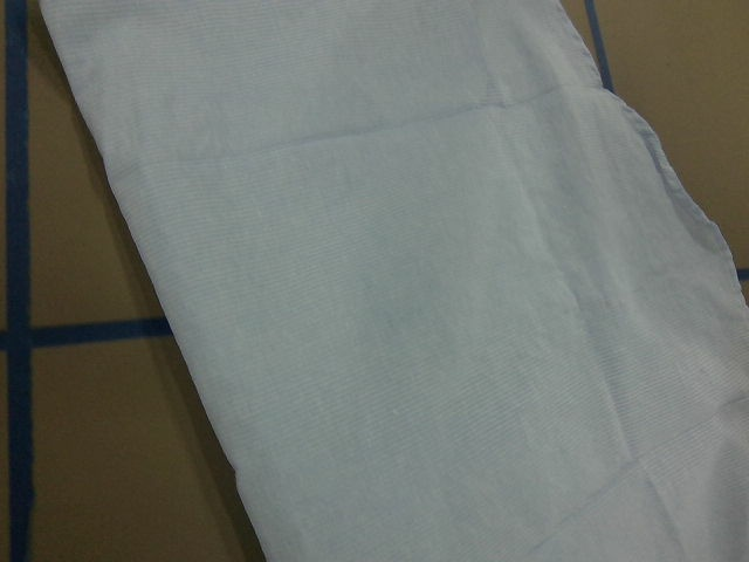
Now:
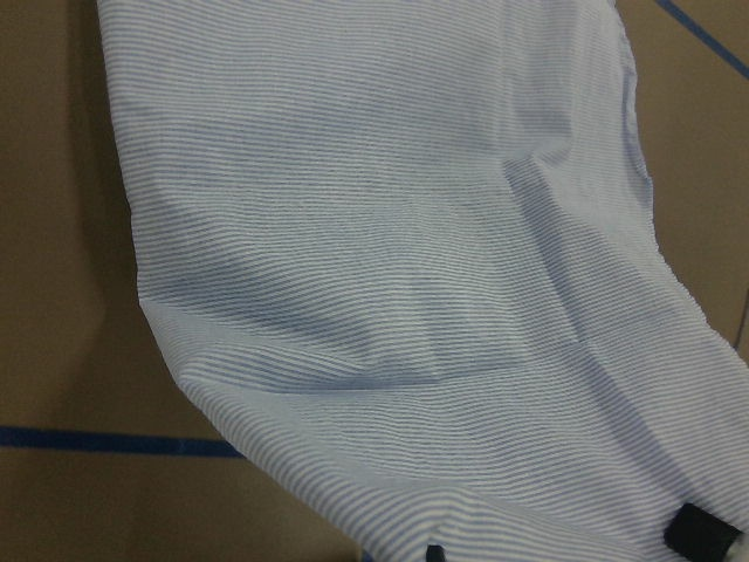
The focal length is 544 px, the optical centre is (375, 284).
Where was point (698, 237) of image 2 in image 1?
out of view
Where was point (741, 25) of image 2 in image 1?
out of view
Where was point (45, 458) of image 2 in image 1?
out of view
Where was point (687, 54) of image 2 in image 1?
out of view
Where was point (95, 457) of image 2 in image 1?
out of view
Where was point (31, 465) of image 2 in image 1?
out of view
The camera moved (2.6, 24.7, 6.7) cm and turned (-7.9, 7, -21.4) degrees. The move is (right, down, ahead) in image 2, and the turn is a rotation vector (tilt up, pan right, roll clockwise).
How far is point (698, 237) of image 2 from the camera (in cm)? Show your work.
Same point in image 1: out of view, so can't triangulate
Depth by eye ≈ 46.0 cm
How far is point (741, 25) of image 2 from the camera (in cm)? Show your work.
Same point in image 1: out of view, so can't triangulate
Depth by eye ≈ 46.6 cm
